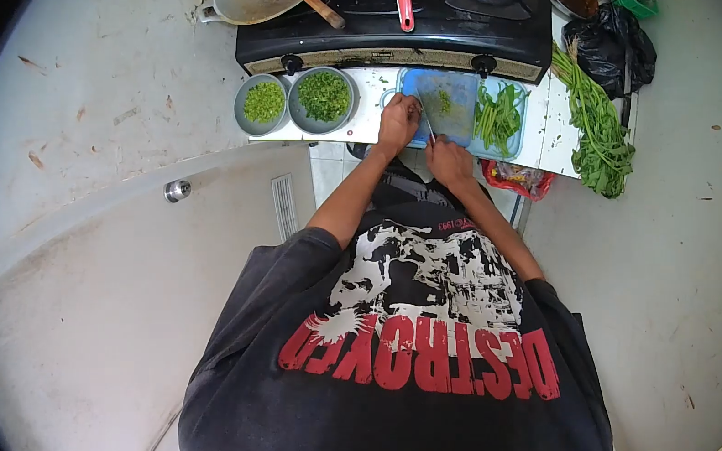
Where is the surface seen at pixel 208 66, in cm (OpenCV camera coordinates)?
(-35.8, -36.8, 49.9)

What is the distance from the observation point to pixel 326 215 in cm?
42.1

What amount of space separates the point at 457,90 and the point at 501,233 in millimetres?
341

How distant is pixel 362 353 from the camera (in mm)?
225

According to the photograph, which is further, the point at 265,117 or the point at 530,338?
the point at 265,117

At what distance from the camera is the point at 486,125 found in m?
0.574

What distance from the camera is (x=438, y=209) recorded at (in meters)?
0.435

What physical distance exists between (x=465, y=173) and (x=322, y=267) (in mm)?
346

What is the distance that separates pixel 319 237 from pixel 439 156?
30.6 centimetres

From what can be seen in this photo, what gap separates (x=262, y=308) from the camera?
268 millimetres

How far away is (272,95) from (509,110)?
1.889ft

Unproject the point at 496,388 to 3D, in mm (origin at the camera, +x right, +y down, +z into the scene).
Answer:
(114, 140, 191)

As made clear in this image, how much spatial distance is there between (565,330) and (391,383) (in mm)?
239

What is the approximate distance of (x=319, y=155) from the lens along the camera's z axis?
1559mm

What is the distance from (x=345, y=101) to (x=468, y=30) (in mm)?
324

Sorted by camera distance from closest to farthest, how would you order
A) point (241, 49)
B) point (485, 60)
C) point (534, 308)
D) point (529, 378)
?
1. point (529, 378)
2. point (534, 308)
3. point (485, 60)
4. point (241, 49)

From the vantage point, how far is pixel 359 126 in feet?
2.158

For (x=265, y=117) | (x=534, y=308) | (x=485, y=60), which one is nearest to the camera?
(x=534, y=308)

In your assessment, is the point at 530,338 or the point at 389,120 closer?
the point at 530,338

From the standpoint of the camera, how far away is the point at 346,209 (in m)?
0.441

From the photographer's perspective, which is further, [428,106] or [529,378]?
[428,106]

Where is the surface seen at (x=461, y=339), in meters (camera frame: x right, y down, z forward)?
(0.095, 0.109, 0.242)

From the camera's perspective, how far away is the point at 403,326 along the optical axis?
25.8 centimetres
